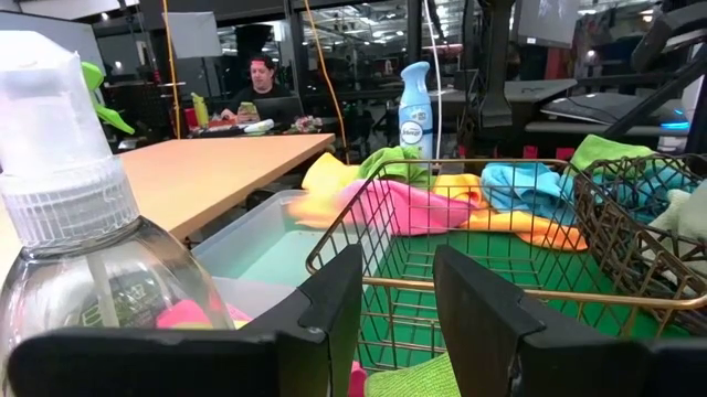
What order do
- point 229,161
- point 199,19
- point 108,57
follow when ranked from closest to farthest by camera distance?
point 229,161 < point 199,19 < point 108,57

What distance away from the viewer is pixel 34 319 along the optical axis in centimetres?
10.6

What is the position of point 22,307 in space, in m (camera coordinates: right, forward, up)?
(-0.100, 0.107, -0.032)

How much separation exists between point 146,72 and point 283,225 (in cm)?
219.1

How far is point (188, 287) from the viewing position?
12.9 cm

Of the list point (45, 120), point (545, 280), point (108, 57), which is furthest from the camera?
point (108, 57)

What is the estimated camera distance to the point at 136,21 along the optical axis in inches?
135.91

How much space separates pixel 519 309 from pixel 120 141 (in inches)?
110.76

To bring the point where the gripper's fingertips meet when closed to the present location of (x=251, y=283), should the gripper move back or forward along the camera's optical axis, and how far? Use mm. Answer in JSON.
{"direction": "forward", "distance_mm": 219}

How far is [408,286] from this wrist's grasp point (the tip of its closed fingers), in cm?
10.0

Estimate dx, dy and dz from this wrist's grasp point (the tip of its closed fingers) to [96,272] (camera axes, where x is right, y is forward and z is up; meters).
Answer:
(-0.091, 0.001, -0.003)

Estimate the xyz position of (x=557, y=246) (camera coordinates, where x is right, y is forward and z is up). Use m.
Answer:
(0.262, 0.465, -0.058)

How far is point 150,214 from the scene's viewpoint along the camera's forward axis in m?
0.643

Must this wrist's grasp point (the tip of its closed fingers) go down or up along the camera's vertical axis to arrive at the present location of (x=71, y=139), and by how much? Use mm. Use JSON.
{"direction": "up", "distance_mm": 37}

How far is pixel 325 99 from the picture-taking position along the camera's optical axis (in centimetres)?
338.3

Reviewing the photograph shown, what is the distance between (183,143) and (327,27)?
255.2 cm

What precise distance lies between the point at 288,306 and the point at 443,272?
0.144 ft

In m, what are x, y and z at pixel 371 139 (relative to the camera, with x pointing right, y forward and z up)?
(0.149, 3.570, 0.626)

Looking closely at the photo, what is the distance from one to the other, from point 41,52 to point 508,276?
0.436 metres

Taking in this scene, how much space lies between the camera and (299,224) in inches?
23.20

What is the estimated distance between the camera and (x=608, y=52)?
125.84 inches

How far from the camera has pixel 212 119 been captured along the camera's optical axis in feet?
8.188

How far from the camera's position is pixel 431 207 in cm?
50.9

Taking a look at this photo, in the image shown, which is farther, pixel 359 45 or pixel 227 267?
pixel 359 45

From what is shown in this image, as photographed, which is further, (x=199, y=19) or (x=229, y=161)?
(x=199, y=19)

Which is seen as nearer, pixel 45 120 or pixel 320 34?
pixel 45 120

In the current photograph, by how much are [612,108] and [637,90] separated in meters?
2.897
